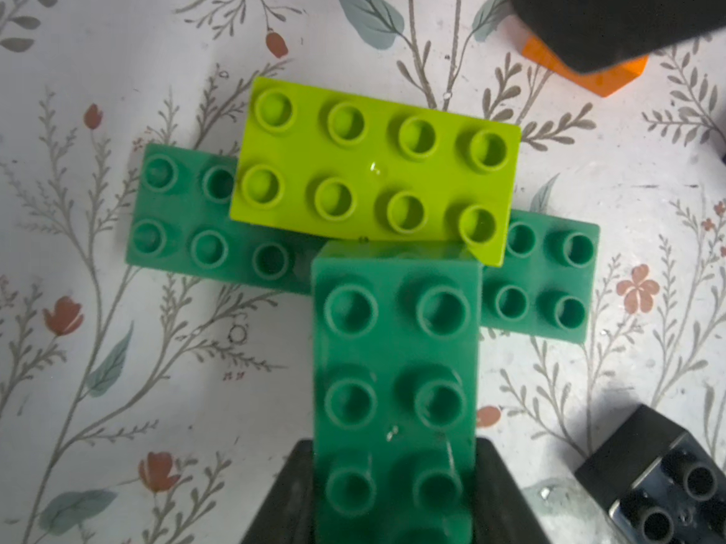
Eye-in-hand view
<question>After turning this image a quarter turn counterclockwise, is the dark green brick at pixel column 393, row 358 below or above the base green brick at pixel column 193, row 228?
[1] below
[2] above</question>
<answer>2</answer>
<question>Suppose the image is cut down the middle and the two halves trade places. Would the base green brick at pixel column 193, row 228 then sit in the right-hand half?
[1] no
[2] yes</question>
<answer>2</answer>
<question>Flicking between left and right images of a stereo camera here, which would appear to jump more: the base green brick at pixel column 193, row 228 or the dark green brick at pixel column 393, row 358?
[1] the dark green brick
[2] the base green brick</question>
<answer>1</answer>
<question>Suppose someone insists the dark green brick at pixel column 393, row 358 is not farther from the camera than the base green brick at pixel column 193, row 228. Are they wrong or right?
[1] wrong
[2] right</question>
<answer>2</answer>
